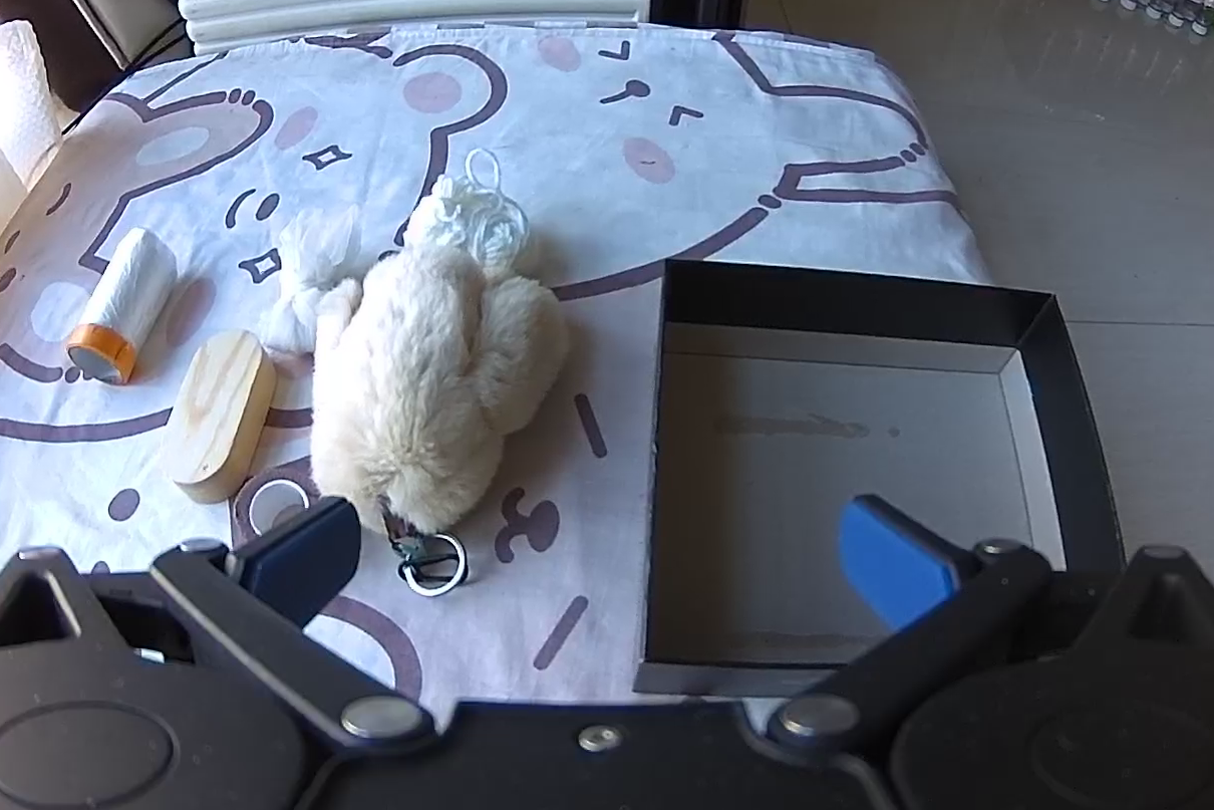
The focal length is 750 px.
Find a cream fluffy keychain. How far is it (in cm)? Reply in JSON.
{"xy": [437, 357], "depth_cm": 29.9}
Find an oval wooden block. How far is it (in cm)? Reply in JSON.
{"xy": [226, 393], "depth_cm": 34.3}
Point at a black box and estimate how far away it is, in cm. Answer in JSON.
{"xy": [805, 389], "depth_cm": 36.5}
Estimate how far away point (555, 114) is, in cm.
50.9
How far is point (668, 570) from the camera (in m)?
0.311
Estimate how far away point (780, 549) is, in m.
0.315
